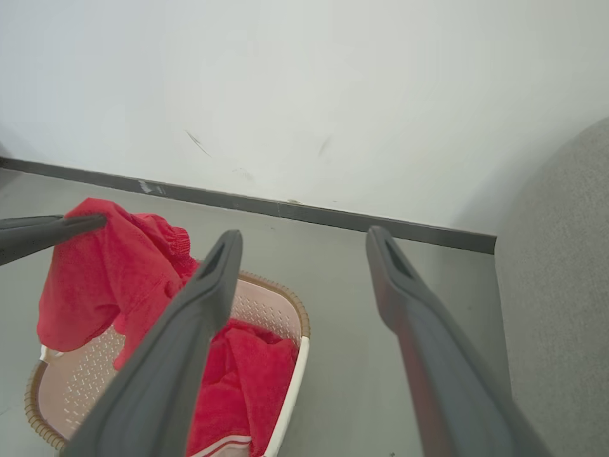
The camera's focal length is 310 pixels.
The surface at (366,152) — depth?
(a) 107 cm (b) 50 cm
(b)
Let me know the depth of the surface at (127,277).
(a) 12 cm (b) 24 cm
(b)
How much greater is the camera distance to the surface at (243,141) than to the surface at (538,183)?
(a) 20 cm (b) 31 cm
(a)
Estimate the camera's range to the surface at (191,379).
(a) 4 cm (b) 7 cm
(b)
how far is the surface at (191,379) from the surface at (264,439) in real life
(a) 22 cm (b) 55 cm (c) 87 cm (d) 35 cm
(d)
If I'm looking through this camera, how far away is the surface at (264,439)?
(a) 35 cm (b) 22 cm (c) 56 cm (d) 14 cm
(a)
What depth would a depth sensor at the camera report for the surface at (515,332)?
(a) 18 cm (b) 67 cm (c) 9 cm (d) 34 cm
(d)
